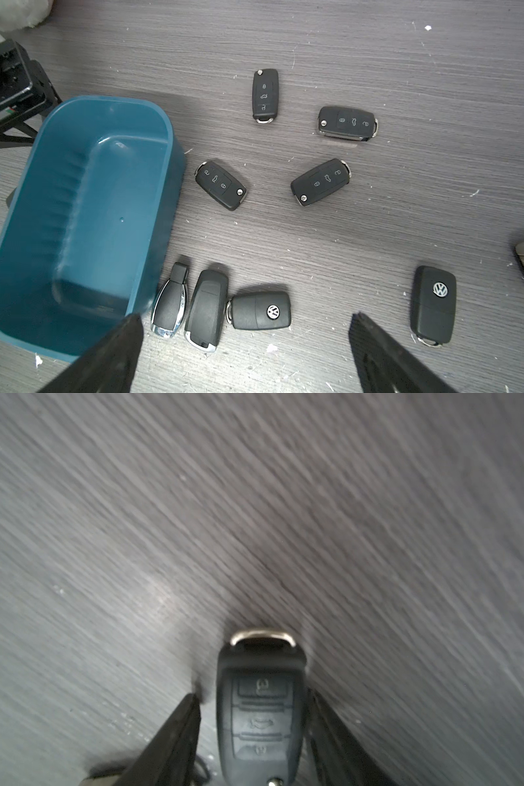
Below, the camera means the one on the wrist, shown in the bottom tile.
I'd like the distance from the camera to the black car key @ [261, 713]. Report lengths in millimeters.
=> The depth is 76 millimeters.
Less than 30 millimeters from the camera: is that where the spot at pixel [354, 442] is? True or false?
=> False
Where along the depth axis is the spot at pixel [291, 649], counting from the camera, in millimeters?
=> It's about 82 millimeters away.
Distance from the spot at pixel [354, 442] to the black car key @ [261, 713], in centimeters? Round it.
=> That's roughly 8 centimeters.
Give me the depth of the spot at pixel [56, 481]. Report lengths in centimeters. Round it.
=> Roughly 6 centimeters from the viewpoint.
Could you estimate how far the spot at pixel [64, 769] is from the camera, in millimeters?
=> 116 millimeters, roughly.
